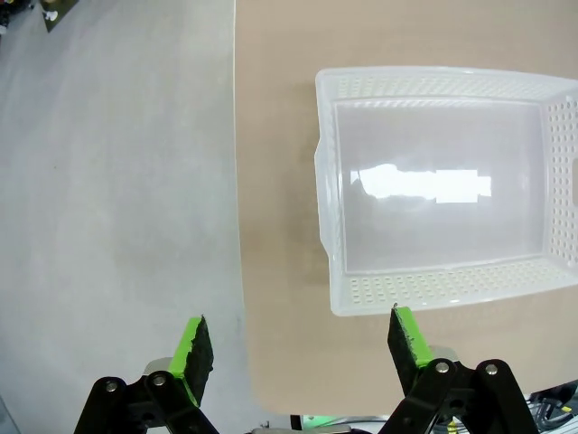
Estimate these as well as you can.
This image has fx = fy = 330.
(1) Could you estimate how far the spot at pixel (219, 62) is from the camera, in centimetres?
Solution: 117.6 cm
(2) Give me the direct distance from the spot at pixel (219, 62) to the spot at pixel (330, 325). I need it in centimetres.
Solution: 115.1 cm
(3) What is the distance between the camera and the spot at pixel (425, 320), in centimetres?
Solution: 34.7 cm
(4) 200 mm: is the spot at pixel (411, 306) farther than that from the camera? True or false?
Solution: True
